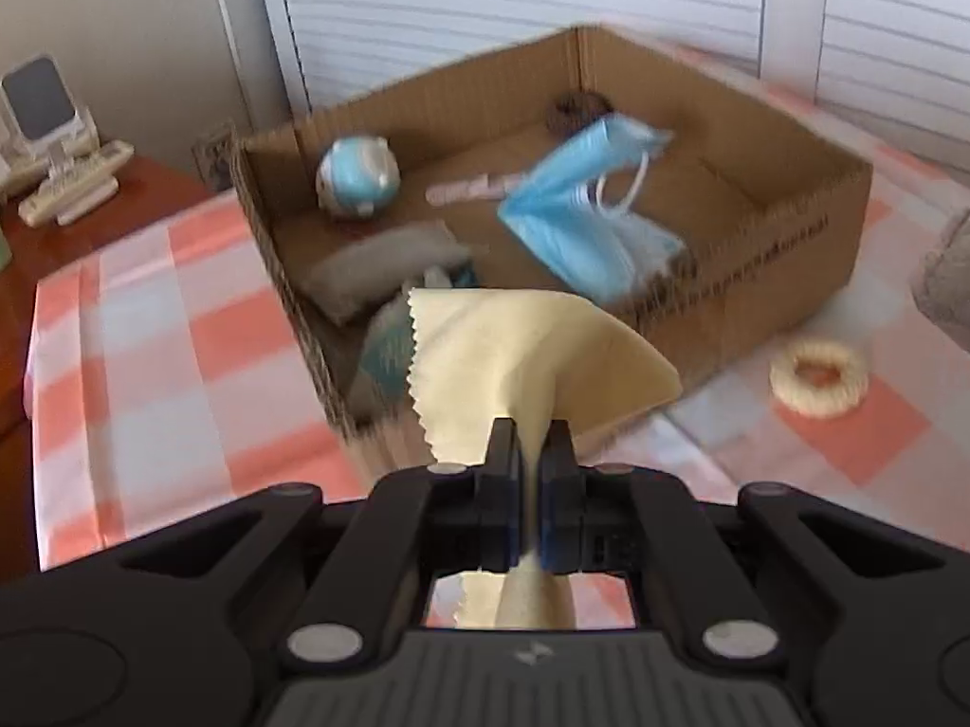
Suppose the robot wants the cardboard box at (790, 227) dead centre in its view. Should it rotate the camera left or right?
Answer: right
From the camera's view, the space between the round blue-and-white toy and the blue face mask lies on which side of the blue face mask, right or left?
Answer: left
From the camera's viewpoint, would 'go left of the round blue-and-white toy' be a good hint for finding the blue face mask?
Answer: no
